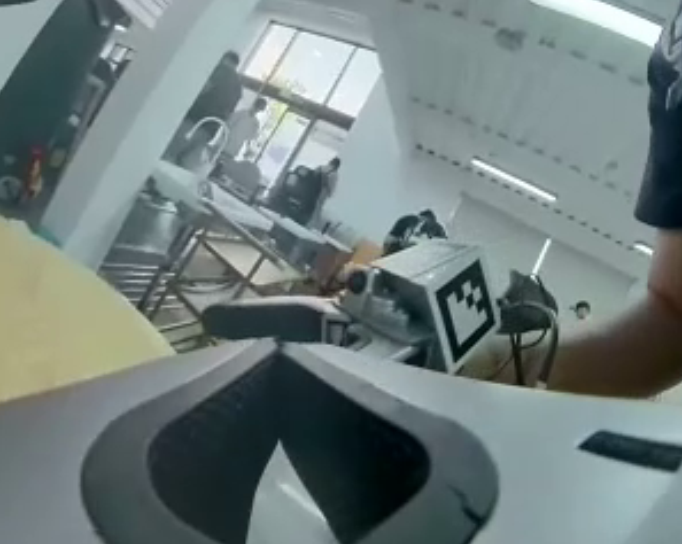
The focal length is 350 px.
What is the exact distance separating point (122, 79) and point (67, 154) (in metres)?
0.688

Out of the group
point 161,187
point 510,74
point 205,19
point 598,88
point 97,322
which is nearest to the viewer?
point 97,322

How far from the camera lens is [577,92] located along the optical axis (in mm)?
2416

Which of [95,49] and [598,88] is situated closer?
[95,49]

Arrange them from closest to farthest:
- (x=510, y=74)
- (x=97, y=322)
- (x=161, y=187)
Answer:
(x=97, y=322)
(x=161, y=187)
(x=510, y=74)

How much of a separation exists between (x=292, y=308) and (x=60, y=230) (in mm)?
1269

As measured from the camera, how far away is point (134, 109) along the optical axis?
0.979m

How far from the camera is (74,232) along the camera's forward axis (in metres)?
1.037

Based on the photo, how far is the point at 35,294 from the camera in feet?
1.066

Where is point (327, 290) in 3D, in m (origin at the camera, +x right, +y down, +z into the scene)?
(-0.156, 0.215, 4.121)

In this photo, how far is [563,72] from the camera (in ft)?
7.364

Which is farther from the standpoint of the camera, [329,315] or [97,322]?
[97,322]

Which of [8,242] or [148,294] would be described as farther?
[148,294]

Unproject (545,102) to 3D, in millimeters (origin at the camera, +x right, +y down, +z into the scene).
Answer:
(1948, -1424, 2781)

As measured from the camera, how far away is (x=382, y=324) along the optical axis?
236 mm

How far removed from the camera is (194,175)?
156.4 cm

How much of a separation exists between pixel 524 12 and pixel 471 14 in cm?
42.6

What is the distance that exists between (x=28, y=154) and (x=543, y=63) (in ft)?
11.098

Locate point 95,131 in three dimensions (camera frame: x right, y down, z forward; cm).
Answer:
(-92.4, -48.1, 102.6)

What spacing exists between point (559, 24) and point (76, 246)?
10.007ft

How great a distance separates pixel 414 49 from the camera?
2.898 m

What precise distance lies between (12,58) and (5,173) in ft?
1.564

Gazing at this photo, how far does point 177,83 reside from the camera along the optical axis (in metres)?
1.034
